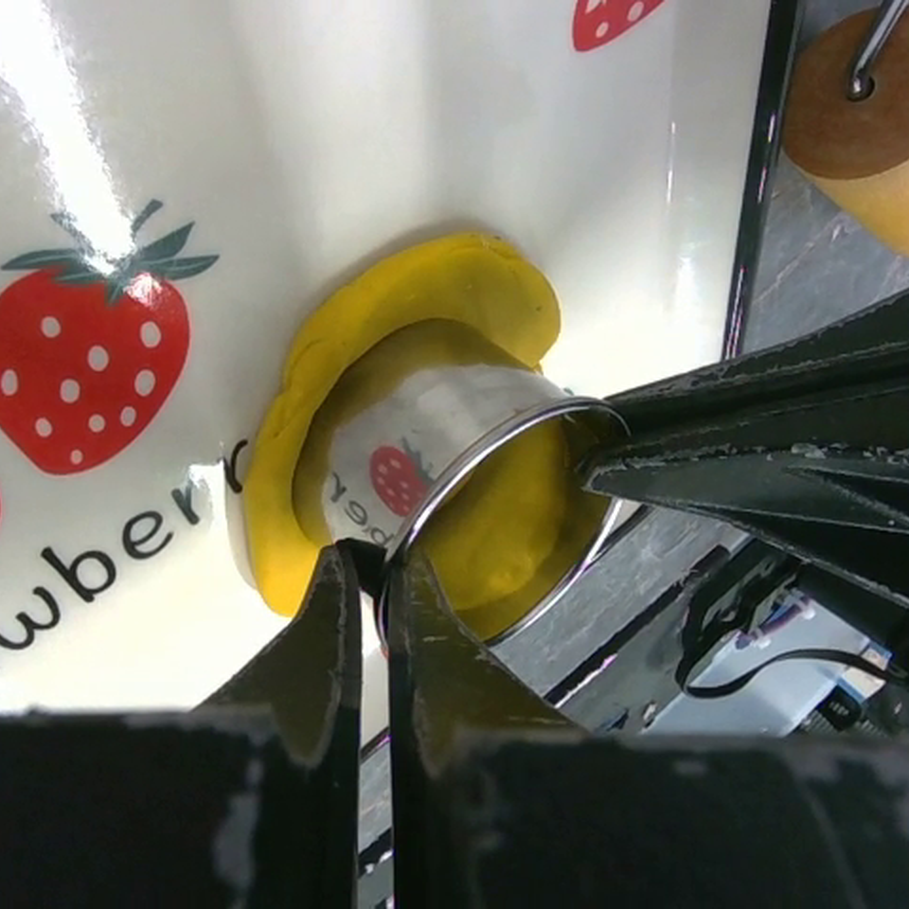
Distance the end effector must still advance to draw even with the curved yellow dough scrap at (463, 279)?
4.3 cm
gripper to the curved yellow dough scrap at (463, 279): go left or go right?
Right
